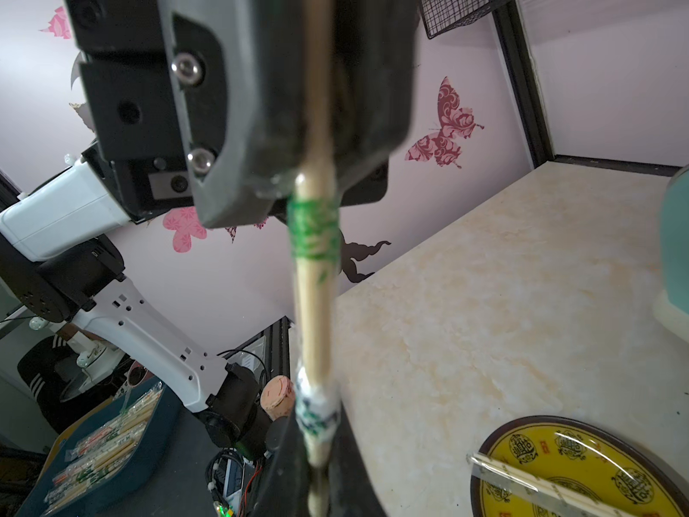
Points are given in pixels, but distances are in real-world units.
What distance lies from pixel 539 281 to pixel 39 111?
2.994 ft

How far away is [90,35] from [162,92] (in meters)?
0.020

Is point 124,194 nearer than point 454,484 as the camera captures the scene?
Yes

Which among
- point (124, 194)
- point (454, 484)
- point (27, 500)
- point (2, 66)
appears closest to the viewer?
point (124, 194)

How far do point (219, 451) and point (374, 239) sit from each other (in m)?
0.528

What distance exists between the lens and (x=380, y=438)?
0.400 meters

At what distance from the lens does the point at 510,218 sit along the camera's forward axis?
0.603 m

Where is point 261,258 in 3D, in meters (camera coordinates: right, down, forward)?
(-0.209, -0.002, 0.696)

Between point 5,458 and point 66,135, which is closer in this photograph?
point 66,135

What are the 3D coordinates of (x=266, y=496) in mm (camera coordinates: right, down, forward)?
(-16, 45, 60)

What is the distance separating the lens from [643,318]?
0.360 m

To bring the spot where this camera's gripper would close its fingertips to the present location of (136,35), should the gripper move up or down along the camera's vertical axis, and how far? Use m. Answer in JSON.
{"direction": "up", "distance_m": 0.106}

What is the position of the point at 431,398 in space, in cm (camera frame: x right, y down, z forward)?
(11.5, 17.5, 40.8)

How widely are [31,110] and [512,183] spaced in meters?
1.047

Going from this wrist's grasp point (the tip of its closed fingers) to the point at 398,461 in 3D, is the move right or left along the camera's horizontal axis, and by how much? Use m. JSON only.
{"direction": "right", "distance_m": 0.072}

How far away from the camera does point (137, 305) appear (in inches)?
13.63

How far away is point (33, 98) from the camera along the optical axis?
18.74 inches

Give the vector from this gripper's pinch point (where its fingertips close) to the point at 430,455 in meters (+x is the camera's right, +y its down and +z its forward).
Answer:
(0.107, 0.167, 0.261)

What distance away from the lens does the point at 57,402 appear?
1207 mm

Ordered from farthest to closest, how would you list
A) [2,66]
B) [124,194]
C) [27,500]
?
[27,500] → [2,66] → [124,194]

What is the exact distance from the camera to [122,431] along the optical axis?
0.619 m

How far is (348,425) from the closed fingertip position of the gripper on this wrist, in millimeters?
18

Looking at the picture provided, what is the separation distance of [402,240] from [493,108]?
34.3 centimetres

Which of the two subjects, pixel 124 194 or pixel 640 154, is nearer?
pixel 124 194

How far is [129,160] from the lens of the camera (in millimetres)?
91

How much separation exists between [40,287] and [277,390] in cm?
29.1

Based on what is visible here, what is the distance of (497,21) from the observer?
614 mm
